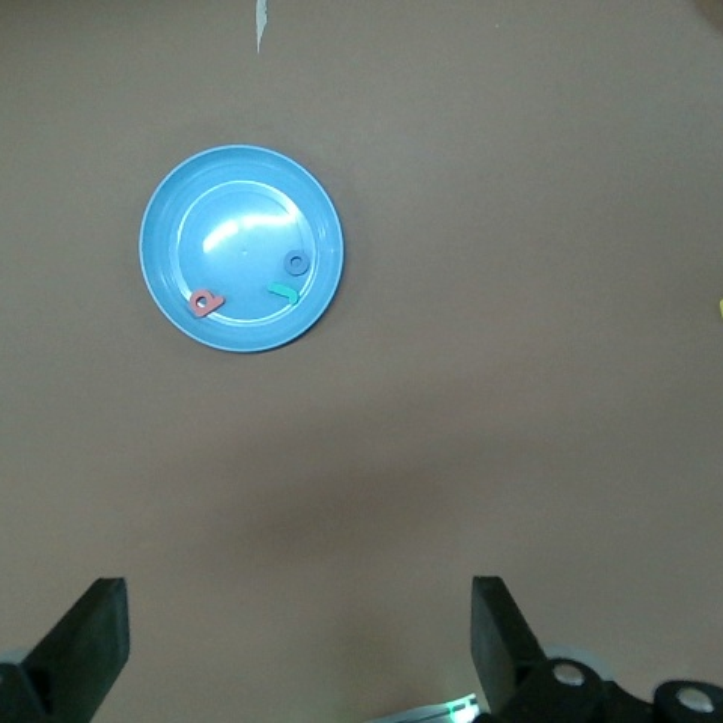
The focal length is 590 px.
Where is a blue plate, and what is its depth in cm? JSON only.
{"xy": [241, 244], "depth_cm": 58.2}
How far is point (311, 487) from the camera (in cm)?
62.2
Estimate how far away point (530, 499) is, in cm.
63.2
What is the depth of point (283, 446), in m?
0.615
